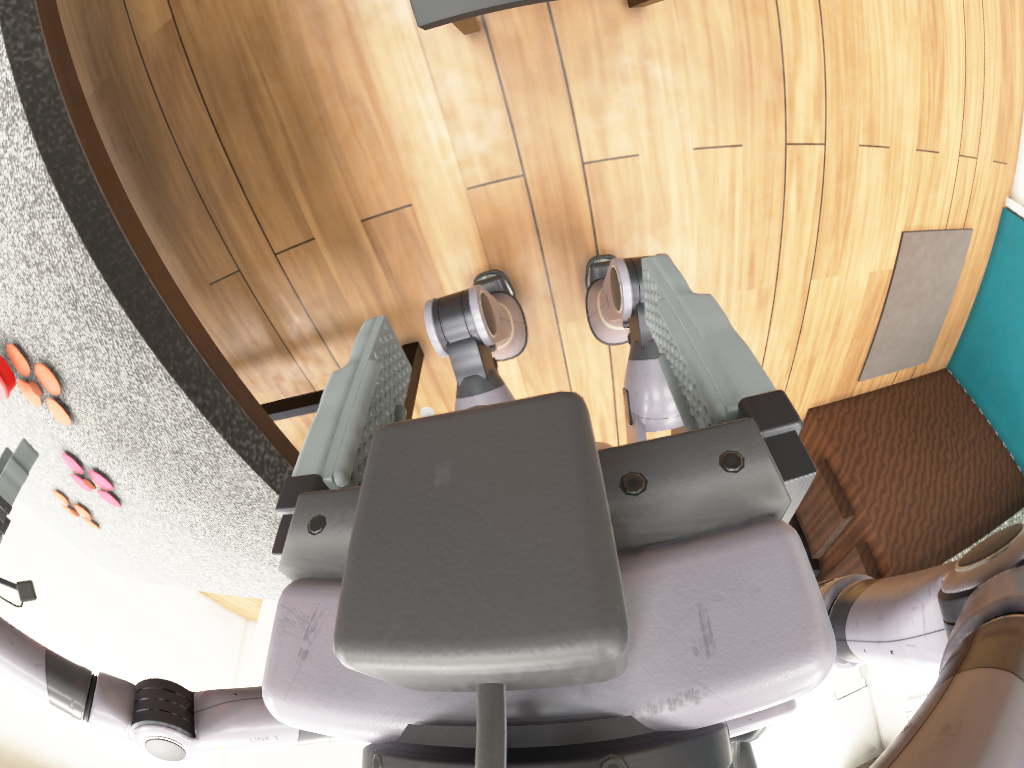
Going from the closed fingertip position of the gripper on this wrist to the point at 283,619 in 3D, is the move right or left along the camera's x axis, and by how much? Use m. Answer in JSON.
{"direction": "left", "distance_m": 0.043}

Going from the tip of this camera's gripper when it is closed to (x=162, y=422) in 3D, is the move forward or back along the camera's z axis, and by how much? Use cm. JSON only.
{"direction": "forward", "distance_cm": 22.3}

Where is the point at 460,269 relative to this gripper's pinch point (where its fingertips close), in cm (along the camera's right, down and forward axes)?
(-13.7, -27.3, 92.1)

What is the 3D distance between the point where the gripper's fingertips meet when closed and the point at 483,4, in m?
0.424

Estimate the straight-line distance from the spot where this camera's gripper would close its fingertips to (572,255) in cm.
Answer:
96.5

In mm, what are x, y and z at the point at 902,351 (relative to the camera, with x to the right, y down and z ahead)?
(1676, -140, 1275)

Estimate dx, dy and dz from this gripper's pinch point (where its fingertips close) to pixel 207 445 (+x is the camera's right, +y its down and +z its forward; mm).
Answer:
(-359, 98, 250)

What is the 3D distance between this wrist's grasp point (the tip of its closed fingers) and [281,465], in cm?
46.9

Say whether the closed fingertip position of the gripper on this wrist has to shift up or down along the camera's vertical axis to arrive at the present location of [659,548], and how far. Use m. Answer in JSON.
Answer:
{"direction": "down", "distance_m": 0.051}

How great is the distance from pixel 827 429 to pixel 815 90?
1.273 metres

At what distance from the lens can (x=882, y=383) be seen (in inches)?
55.76

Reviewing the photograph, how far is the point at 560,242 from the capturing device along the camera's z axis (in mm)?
1033

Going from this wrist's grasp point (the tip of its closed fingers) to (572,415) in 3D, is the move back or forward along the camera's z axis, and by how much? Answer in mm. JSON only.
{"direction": "back", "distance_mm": 103}

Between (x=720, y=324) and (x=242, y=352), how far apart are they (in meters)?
1.477

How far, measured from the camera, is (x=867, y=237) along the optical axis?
0.970 metres

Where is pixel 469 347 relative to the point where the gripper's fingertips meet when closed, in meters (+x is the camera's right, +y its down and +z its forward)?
(-0.073, -0.035, 0.551)

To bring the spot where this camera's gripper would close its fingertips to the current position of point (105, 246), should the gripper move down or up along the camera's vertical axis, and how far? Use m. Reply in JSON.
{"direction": "up", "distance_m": 0.103}

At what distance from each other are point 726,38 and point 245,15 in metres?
1.102

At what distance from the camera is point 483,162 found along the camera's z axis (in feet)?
2.911

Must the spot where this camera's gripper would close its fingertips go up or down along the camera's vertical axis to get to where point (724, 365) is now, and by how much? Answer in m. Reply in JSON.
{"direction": "down", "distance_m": 0.021}
